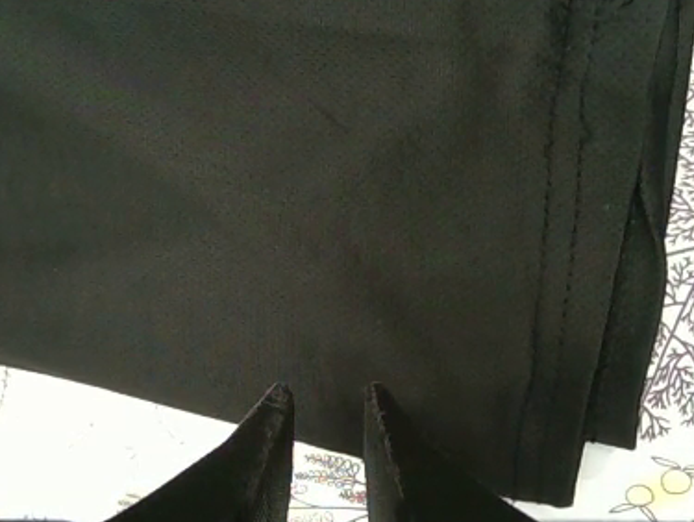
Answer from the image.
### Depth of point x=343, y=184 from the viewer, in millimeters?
Depth: 174 mm.

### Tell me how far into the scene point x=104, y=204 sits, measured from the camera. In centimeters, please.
That's 19.1 cm.

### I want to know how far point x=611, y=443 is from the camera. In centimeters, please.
I'd say 17.0 cm.

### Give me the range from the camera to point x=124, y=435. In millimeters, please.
I'd estimate 206 mm.

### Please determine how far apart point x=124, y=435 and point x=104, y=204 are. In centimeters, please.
Roughly 6.7 cm in a straight line.

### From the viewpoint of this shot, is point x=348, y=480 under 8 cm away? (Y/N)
N

